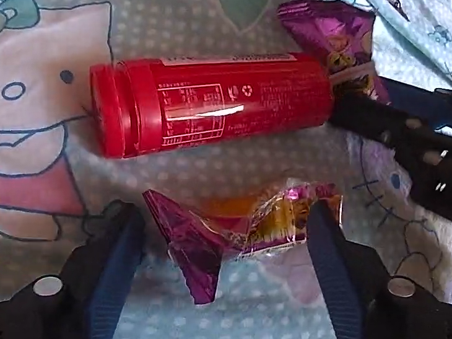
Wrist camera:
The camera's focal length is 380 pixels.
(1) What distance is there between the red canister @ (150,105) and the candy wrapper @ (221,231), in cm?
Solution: 4.3 cm.
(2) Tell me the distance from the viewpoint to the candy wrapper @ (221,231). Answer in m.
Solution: 0.107 m.
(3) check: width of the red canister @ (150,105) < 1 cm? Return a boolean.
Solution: False
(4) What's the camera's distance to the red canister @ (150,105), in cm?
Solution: 11.5 cm.
